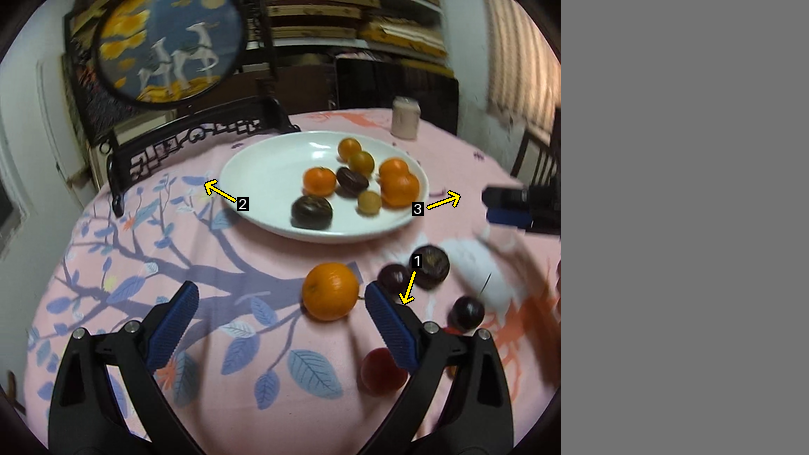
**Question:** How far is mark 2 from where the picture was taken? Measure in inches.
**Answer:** ~12.2 inches

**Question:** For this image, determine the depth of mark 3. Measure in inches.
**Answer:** ~9.1 inches

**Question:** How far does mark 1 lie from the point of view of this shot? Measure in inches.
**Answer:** ~5.6 inches

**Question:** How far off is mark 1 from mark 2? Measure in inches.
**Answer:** ~11.6 inches

